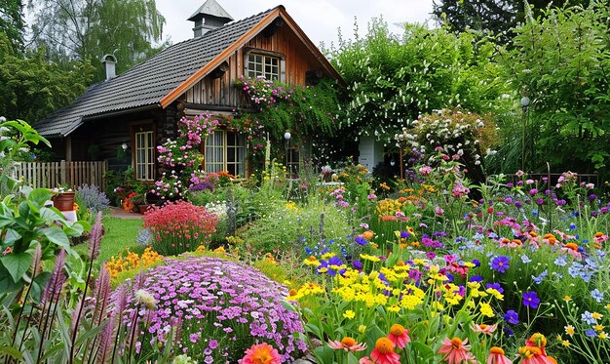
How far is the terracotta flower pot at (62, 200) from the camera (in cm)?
704.3
